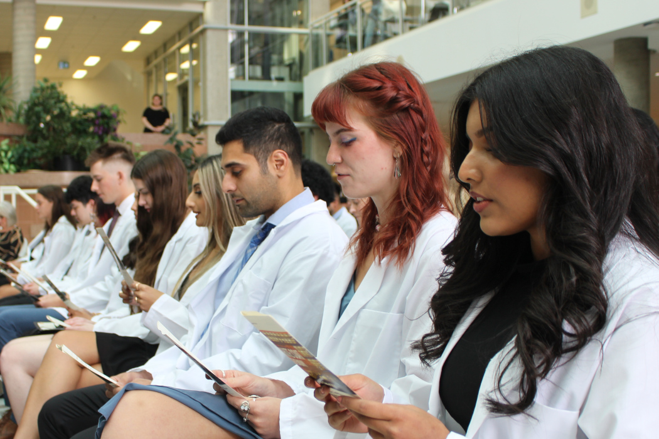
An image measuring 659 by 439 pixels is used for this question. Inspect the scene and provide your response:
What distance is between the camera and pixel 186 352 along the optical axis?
1.44 metres

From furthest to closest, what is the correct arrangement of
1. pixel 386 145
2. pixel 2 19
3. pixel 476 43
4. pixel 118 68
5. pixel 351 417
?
pixel 118 68, pixel 2 19, pixel 476 43, pixel 386 145, pixel 351 417

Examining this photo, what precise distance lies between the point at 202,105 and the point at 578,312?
42.8 ft

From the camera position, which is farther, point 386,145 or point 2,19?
point 2,19

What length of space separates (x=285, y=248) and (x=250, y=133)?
0.58m

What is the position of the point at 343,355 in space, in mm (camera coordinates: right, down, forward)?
(45, 433, 1815)

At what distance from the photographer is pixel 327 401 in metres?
1.34

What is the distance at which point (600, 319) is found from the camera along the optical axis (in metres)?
1.02

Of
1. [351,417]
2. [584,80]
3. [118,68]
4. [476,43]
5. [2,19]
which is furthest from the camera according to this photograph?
[118,68]

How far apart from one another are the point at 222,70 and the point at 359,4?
4.32 m

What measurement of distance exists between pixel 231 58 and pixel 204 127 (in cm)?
179

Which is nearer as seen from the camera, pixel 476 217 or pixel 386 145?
pixel 476 217

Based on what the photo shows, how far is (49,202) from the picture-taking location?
680cm

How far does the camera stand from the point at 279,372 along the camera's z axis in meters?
2.01

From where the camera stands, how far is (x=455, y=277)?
4.72ft

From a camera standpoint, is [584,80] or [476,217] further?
[476,217]

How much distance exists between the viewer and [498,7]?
23.3 ft

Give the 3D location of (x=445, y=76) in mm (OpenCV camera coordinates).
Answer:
(1663, -2039, 8141)

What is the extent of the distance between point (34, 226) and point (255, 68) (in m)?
6.32

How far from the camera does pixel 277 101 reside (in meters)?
13.5

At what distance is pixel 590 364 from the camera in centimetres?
104

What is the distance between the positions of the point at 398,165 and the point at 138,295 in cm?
151

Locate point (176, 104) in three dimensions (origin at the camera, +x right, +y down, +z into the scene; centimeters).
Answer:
(-405, -305, 1512)
